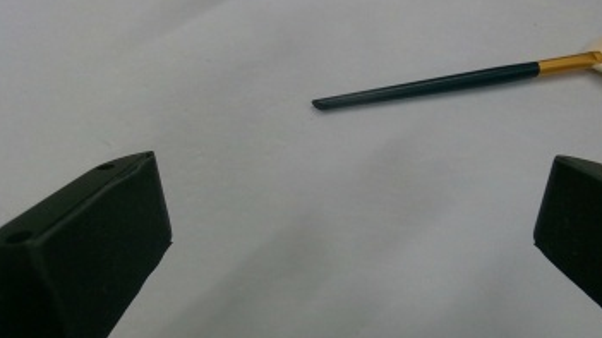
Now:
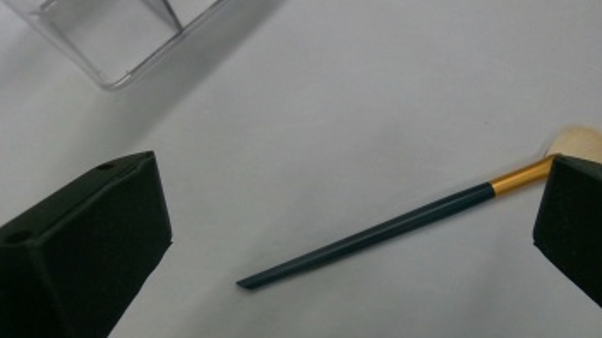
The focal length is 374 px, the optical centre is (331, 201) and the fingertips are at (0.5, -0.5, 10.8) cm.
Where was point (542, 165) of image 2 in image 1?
[583, 56]
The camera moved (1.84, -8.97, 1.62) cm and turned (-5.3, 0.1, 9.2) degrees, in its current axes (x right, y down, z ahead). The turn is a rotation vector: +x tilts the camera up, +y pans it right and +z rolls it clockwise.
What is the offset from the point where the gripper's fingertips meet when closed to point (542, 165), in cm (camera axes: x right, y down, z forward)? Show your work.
In image 1: (583, 56)
Lens distortion: small
Without the rotation = (583, 56) rotated by (5.3, -0.1, -9.2) degrees = (563, -26)
Disparity in y = -26 − 165 = -191 px
Pixels from centre = -26 − 201 = -227 px
Depth = (focal length × move down − pixels from centre × move ahead) / disparity = (374 × (-8.97) − (-227) × 1.62) / (-191) = (-3354.78 − (-367.74)) / (-191) = -2987.04 / (-191) = 15.6 cm
Right of the camera = (x − centre x) × depth / focal length = (542 − 331) × 15.6 / 374 = 8.8 cm
Down from the camera = (y − centre y) × depth / focal length = (165 − 201) × 15.6 / 374 = -1.5 cm
Offset = (right, down, depth) − fingertips = (8.8, -1.5, 15.6) − (0.5, -0.5, 10.8) = (8.3, -1.0, 4.8) cm
Between the fingers? no
